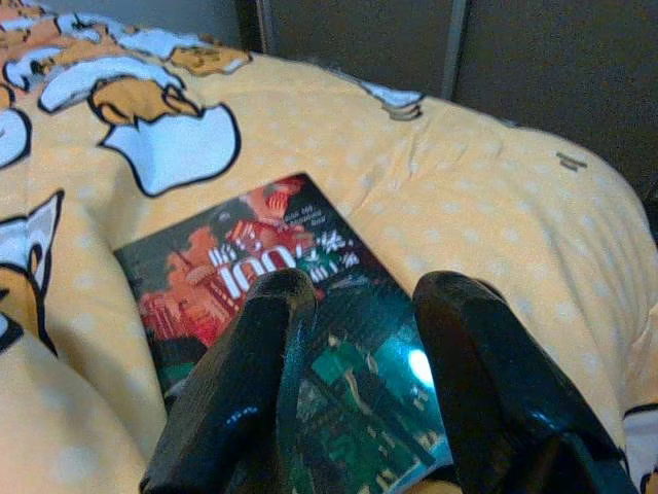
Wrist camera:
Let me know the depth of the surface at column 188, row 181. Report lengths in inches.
Around 12.8 in
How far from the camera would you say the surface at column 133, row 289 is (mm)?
Around 250 mm
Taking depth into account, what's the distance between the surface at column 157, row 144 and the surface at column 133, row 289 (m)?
Around 0.165 m
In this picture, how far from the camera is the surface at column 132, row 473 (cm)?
Around 13.7 cm
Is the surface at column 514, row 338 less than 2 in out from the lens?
No
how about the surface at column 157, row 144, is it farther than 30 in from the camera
No
